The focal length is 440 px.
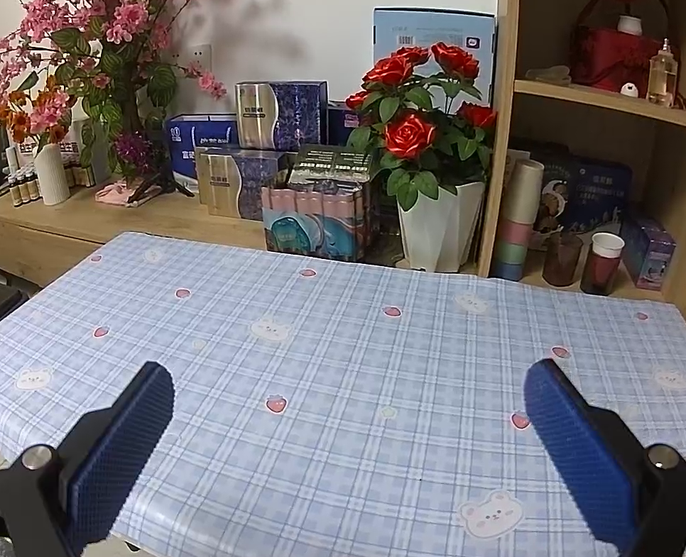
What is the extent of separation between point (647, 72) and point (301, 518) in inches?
36.44

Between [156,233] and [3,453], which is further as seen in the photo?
[156,233]

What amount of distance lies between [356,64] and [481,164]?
0.493 metres

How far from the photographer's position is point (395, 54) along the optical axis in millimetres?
685

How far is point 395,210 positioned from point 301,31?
0.522 m

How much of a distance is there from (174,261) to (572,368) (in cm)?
72.5

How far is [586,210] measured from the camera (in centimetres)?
89.8

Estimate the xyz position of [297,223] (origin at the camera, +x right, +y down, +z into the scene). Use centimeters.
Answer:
(-8.7, -10.6, 83.5)

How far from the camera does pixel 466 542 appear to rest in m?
0.353

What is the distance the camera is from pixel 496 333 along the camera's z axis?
2.075ft

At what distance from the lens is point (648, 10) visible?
626 millimetres

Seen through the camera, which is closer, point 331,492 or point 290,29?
point 331,492

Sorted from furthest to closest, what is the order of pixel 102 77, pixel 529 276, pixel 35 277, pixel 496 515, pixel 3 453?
pixel 35 277
pixel 102 77
pixel 529 276
pixel 3 453
pixel 496 515

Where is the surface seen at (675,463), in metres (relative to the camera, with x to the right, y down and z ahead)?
(0.065, 0.039, 0.062)

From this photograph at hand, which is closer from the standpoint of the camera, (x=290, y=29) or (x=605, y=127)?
(x=605, y=127)

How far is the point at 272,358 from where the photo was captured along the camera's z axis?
1.927 feet

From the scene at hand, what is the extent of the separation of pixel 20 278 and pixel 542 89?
168.0 centimetres

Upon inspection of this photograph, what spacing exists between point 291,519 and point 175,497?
4.85 inches

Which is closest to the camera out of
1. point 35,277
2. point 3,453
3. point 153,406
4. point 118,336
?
point 153,406

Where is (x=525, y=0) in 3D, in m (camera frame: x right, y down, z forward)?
(0.402, -0.602, 0.754)

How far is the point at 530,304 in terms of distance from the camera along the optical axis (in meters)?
0.696

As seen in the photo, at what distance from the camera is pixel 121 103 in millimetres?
1067

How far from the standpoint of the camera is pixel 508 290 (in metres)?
0.737
